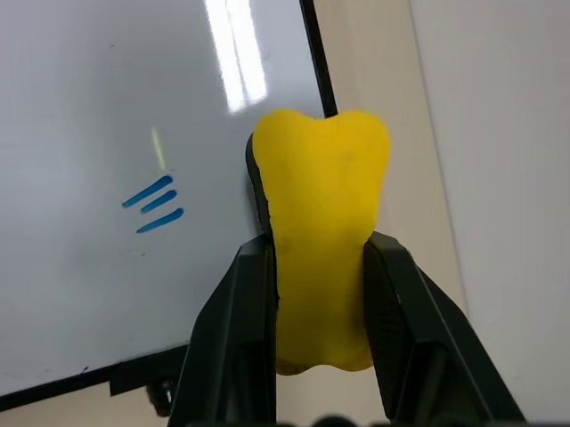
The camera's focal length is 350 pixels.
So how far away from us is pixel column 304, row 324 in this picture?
3.5 in

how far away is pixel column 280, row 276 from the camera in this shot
3.4 in

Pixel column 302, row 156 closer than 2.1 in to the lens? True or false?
False

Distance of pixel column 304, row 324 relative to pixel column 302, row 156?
1.7 in

